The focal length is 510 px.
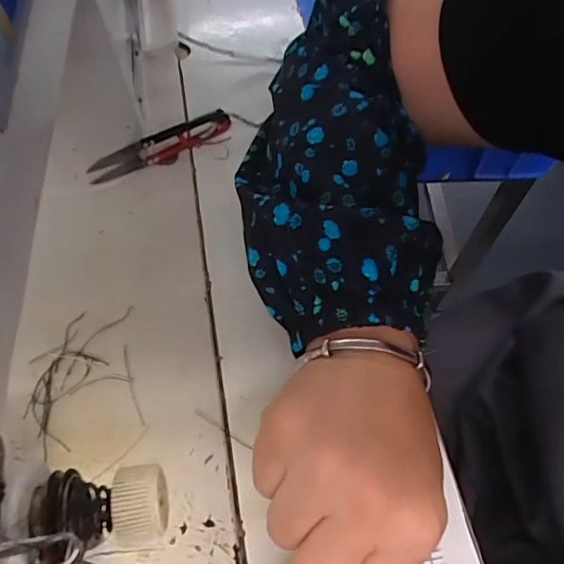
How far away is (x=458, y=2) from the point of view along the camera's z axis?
0.28 meters

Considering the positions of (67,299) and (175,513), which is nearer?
(175,513)

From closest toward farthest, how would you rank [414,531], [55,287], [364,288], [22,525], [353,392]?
[22,525]
[414,531]
[353,392]
[364,288]
[55,287]

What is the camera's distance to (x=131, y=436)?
0.884ft

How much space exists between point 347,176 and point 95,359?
0.17 metres

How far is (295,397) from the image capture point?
20.9cm

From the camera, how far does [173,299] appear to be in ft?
1.02

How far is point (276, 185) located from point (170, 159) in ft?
0.31

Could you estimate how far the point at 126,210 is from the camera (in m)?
0.34

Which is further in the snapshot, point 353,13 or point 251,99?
point 251,99

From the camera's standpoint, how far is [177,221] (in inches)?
13.15

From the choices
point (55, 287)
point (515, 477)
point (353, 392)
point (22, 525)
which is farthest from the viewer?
point (515, 477)

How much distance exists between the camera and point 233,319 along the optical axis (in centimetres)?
30.1

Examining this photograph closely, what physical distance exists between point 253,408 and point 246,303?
0.06m

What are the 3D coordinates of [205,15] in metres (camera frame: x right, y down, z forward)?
(-0.077, -0.267, 0.507)

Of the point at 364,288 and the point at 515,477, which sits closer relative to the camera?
the point at 364,288

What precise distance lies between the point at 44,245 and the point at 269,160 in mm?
148

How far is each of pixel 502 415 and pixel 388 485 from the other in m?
0.27

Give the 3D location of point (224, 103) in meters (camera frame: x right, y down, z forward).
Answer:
(-0.049, -0.152, 0.430)

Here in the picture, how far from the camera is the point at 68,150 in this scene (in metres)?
0.32

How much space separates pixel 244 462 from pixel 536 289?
346mm

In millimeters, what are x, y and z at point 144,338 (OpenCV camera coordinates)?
(-81, 33, 296)

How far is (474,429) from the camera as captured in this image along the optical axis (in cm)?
41.8
